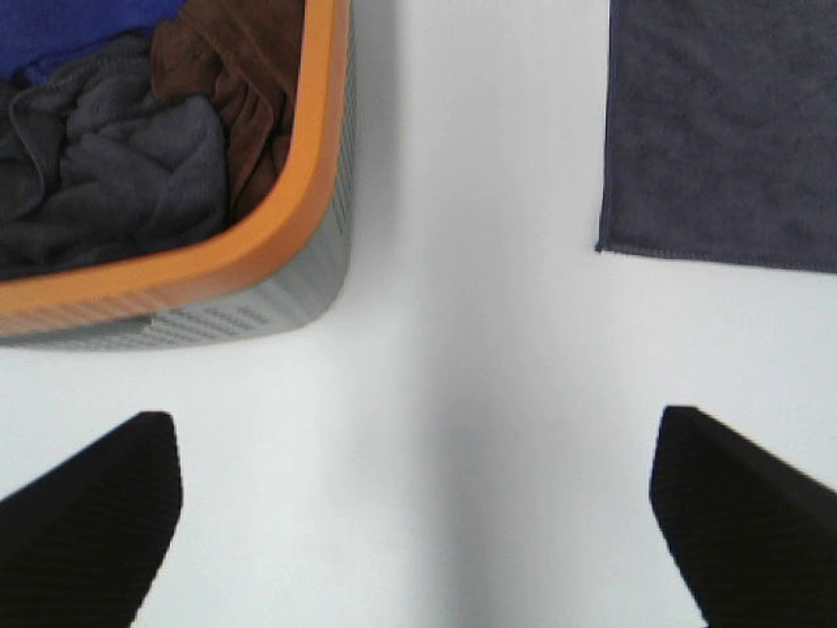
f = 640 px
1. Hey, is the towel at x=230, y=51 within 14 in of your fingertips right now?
yes
